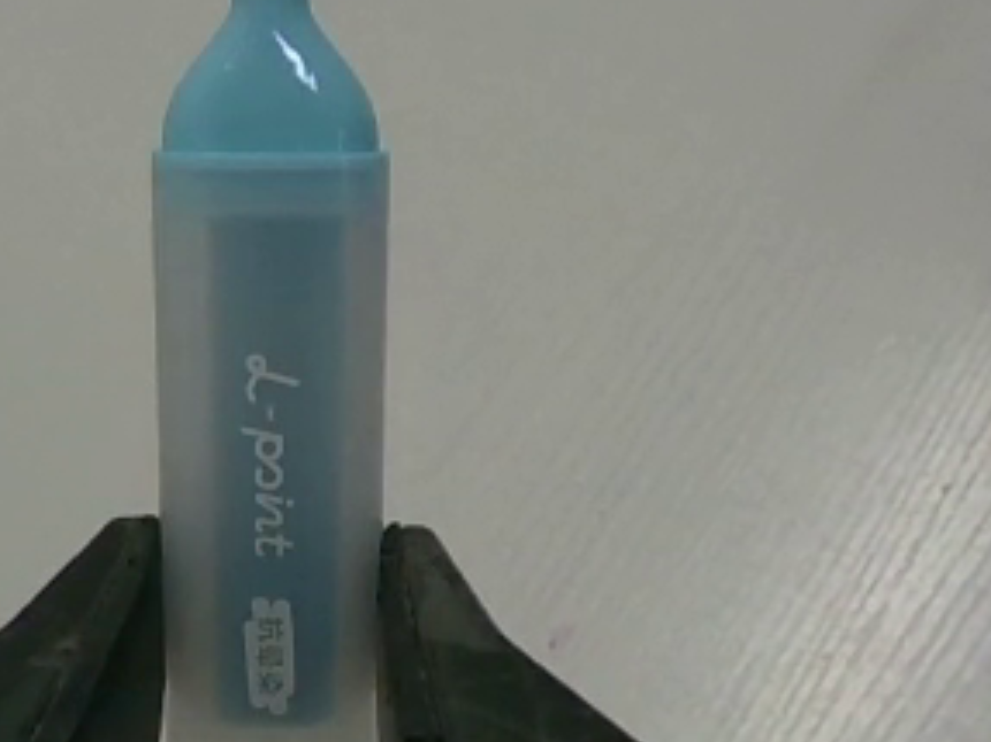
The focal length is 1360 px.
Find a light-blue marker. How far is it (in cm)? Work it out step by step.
Location: (267, 160)
Endpoints: (160, 377), (381, 377)
Size in pixels = 381 − 160 = 221 px
Physical size ≈ 2.2 cm
Distance from the camera = focal length × physical size / size in pixels = 1360 × 2.2 / 221 = 13.5 cm
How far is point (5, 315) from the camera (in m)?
0.460
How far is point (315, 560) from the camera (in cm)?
13.9
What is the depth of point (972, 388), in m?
0.357
